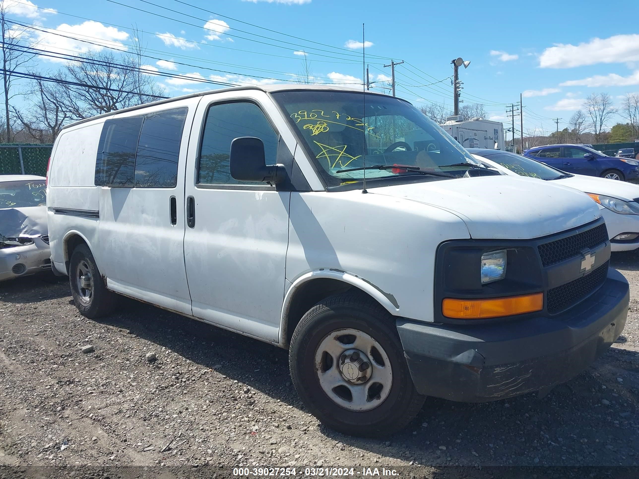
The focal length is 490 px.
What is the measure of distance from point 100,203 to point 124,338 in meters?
1.31

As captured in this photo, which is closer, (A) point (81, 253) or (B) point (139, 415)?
(B) point (139, 415)

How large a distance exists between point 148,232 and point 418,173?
226cm

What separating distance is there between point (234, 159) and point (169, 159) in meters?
1.23

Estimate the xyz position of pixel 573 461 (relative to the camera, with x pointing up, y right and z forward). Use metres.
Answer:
(-1.15, 1.32, 2.55)

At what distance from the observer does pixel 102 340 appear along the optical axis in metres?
4.70

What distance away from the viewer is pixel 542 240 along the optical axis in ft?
8.14

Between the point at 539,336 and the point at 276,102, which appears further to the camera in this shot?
the point at 276,102

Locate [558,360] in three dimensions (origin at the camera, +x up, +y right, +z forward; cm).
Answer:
(-58, 116, 239)

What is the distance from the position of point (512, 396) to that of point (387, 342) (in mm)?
665

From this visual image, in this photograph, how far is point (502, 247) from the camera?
238 centimetres

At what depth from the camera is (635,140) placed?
174ft

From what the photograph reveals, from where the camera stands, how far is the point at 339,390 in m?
2.88

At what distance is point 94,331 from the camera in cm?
495

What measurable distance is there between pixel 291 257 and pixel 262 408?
1.07 meters

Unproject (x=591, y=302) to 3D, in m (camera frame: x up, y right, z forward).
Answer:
(-0.36, 1.54, 2.80)

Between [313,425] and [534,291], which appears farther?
[313,425]

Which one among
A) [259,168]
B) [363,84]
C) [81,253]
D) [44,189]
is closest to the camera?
[259,168]

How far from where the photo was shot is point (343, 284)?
2.88m

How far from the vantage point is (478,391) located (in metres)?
2.32

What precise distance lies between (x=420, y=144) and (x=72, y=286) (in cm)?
415

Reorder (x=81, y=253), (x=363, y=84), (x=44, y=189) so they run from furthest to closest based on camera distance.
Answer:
(x=44, y=189) → (x=81, y=253) → (x=363, y=84)

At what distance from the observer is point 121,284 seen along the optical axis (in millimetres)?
4520
